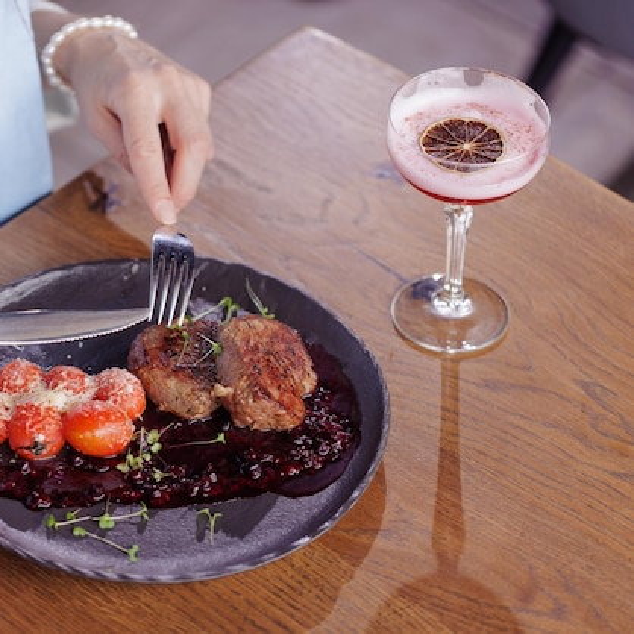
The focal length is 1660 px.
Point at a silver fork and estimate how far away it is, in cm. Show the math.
Position in the image: (170, 276)
Endpoints: (167, 325), (173, 229)
Apparent size = √((173 - 167)² + (325 - 229)²) = 96 px
Physical size ≈ 5.8 cm
Distance from the camera = focal length · physical size / apparent size = 1660 · 5.8 / 96 = 100.3 cm
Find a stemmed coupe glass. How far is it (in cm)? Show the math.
Position in the image: (463, 173)
Endpoints: (445, 352), (475, 70)
Apparent size = √((475 - 445)² + (352 - 70)²) = 284 px
Physical size ≈ 16.9 cm
Distance from the camera = focal length · physical size / apparent size = 1660 · 16.9 / 284 = 98.8 cm
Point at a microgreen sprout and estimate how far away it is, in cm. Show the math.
Position in the image: (102, 525)
Endpoints: (44, 521), (147, 519)
Apparent size = √((147 - 44)² + (521 - 519)²) = 103 px
Physical size ≈ 5.5 cm
Distance from the camera = focal length · physical size / apparent size = 1660 · 5.5 / 103 = 88.6 cm
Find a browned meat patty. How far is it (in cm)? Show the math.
Position in the image: (263, 373)
Endpoints: (246, 316), (279, 428)
Apparent size = √((279 - 246)² + (428 - 316)²) = 117 px
Physical size ≈ 6.6 cm
Distance from the camera = focal length · physical size / apparent size = 1660 · 6.6 / 117 = 93.6 cm
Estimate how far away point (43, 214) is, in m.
1.093
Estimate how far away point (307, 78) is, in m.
1.185
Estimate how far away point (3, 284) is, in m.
1.038
